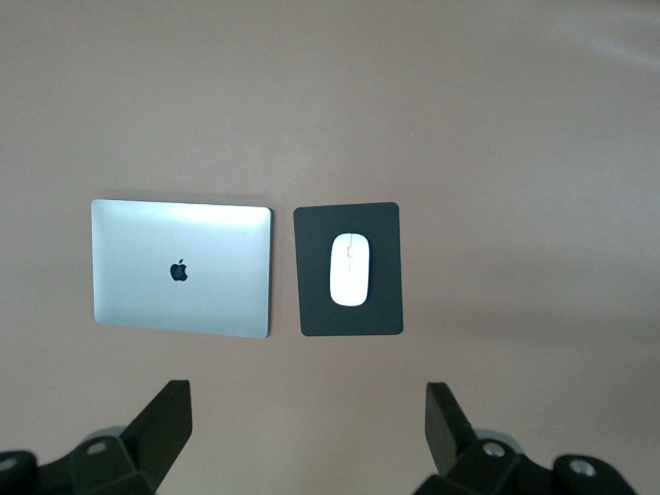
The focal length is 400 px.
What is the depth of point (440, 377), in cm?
63.5
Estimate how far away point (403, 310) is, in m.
0.629
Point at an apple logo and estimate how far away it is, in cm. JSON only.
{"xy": [177, 270], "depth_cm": 64.9}
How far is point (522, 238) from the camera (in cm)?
59.9
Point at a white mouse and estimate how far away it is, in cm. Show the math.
Location: (349, 260)
Opposite edges: (348, 305), (350, 233)
Apparent span = √((350 - 348)² + (305 - 233)²) = 72 px
Physical span ≈ 11.2 cm
Distance from the camera = focal length · physical span / apparent span = 400 · 11.2 / 72 = 62.2 cm
